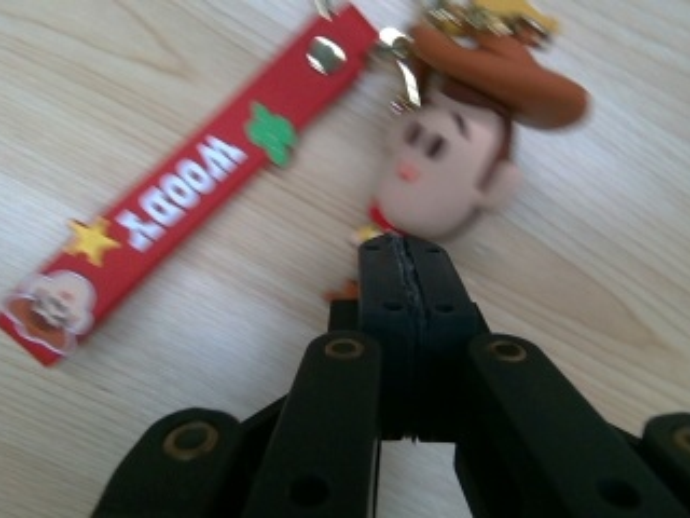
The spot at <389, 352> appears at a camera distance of 3.0 in.
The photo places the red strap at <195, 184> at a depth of 4.3 in.
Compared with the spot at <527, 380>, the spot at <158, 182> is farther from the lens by 1.8 in.
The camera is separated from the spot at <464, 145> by 3.7 in.
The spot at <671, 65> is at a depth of 4.8 in.
